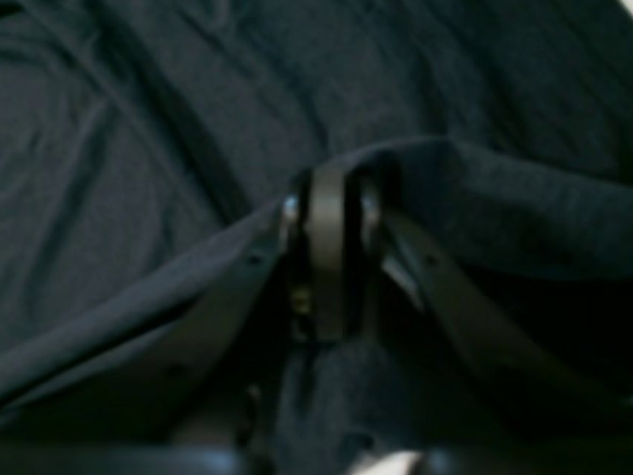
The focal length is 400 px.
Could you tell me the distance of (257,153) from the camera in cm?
17.8

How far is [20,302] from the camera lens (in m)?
0.21

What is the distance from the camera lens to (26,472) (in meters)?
0.04

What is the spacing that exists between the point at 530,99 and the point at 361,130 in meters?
0.06

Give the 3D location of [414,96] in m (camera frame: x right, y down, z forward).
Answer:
(0.039, -0.056, 0.157)

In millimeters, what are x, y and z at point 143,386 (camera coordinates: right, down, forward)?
(-23, 20, 56)

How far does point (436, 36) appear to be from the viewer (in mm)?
158

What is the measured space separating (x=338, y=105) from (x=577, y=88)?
9.0cm

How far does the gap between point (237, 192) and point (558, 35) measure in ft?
0.46

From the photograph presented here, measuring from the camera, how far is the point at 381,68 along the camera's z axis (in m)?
0.16

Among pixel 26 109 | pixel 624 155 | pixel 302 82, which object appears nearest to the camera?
pixel 624 155

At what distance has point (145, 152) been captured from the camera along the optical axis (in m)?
0.20

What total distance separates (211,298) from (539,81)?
14.0 centimetres

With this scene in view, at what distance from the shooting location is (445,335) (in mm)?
65

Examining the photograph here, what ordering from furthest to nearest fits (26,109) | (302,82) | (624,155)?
1. (26,109)
2. (302,82)
3. (624,155)

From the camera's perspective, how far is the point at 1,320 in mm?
209

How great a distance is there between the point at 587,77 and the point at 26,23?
0.30 m

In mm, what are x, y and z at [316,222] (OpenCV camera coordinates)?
(0, -4, 98)

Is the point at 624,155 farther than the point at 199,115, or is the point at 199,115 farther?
the point at 199,115

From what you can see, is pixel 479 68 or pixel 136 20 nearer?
pixel 479 68

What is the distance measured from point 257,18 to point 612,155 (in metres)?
0.16

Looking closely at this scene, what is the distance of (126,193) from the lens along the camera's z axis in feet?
0.66

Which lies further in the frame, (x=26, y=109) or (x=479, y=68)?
(x=26, y=109)
